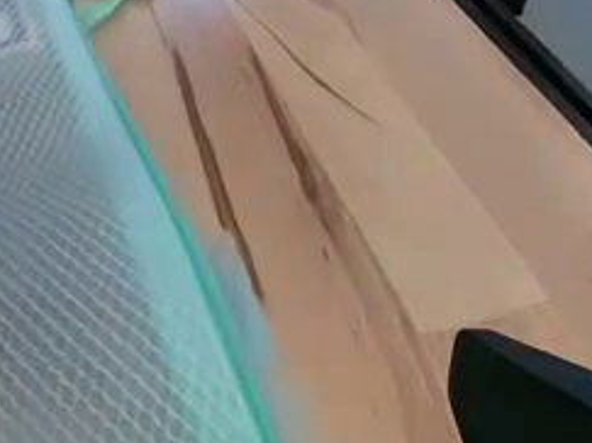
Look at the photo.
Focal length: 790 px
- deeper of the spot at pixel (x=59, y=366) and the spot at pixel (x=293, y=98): The spot at pixel (x=293, y=98).
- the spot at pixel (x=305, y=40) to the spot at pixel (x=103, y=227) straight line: 14.0 cm.
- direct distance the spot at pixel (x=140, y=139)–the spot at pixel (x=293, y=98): 6.8 cm.
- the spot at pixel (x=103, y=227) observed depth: 26.2 cm.
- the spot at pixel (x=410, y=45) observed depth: 35.6 cm.
